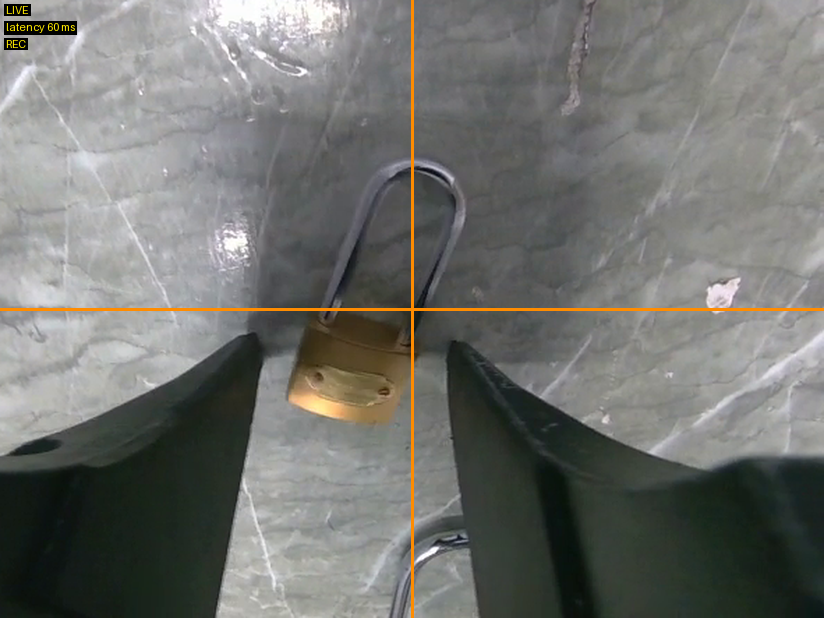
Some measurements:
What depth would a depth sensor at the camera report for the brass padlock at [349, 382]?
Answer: 5.7 inches.
